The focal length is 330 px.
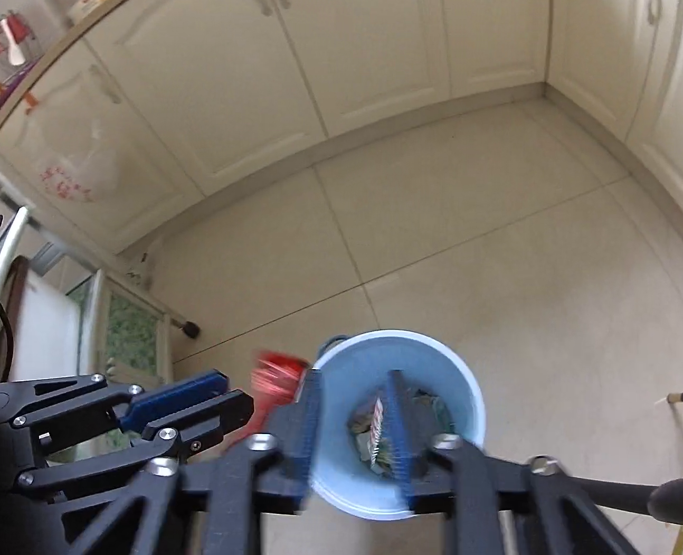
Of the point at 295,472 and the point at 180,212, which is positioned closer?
the point at 295,472

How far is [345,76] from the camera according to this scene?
0.778 meters

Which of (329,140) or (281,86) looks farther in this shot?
(329,140)

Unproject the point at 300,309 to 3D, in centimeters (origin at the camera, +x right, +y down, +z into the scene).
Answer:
(-9.9, 7.6, 77.1)

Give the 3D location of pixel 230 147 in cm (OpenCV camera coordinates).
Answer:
(-31.9, -37.8, 85.7)

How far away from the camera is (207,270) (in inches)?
36.14

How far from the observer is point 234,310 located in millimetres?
822

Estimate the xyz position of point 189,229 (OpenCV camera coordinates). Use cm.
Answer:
(-52.2, -17.0, 103.0)

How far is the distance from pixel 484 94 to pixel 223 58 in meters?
0.834

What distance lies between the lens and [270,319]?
780 millimetres

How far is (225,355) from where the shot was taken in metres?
0.764

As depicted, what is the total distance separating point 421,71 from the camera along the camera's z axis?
2.656 feet

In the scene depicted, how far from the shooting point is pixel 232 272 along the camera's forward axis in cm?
88.6

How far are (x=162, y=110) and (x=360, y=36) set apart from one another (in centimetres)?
54.1

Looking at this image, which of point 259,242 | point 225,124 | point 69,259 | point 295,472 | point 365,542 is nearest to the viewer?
point 295,472

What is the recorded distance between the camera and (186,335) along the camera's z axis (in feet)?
2.701

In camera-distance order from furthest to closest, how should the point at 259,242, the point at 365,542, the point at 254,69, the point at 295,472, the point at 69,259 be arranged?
the point at 259,242, the point at 254,69, the point at 69,259, the point at 365,542, the point at 295,472

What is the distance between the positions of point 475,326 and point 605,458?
0.419 meters

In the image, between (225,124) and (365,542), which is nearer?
(365,542)

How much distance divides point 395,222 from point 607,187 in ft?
2.196

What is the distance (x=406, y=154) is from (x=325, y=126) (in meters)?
0.257

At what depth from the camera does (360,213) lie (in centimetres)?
86.5

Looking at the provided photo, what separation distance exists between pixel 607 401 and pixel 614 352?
0.111 meters
